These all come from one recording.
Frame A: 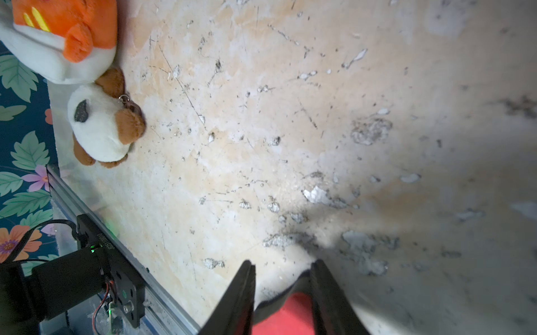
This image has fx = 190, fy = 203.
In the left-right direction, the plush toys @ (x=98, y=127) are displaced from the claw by 16.7 cm left.
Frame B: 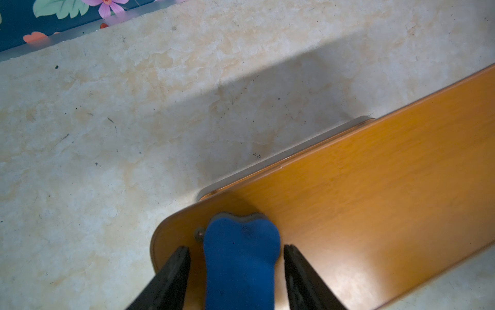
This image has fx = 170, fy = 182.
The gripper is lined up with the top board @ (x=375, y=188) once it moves 8.6 cm right and 2.2 cm up.
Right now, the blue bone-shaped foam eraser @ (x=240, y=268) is 1.5 cm from the gripper tips.
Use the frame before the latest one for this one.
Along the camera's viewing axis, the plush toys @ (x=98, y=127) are 17.3 cm out.
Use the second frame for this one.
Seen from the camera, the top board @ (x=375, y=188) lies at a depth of 10.9 cm.
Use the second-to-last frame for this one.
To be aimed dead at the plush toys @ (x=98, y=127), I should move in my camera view up.
